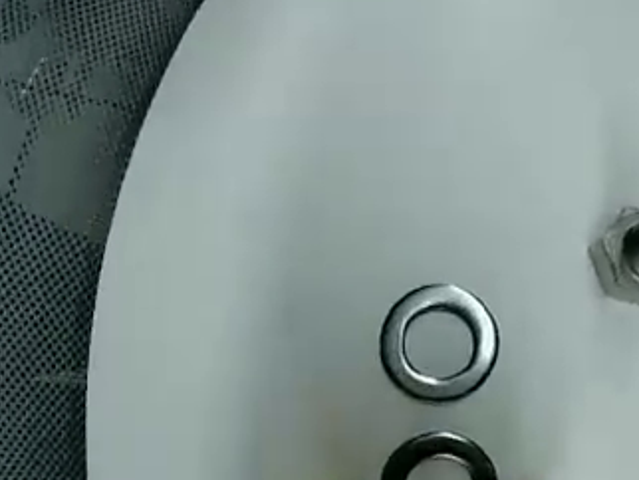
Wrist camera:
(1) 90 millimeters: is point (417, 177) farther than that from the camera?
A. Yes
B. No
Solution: A
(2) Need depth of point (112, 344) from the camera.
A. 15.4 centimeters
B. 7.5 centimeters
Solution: A
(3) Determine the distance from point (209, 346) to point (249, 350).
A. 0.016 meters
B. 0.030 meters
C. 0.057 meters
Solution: A
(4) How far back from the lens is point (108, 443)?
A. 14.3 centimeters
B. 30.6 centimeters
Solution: A
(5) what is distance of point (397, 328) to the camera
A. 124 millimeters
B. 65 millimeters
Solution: A
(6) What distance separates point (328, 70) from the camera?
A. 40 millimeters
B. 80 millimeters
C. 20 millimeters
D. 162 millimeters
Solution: D
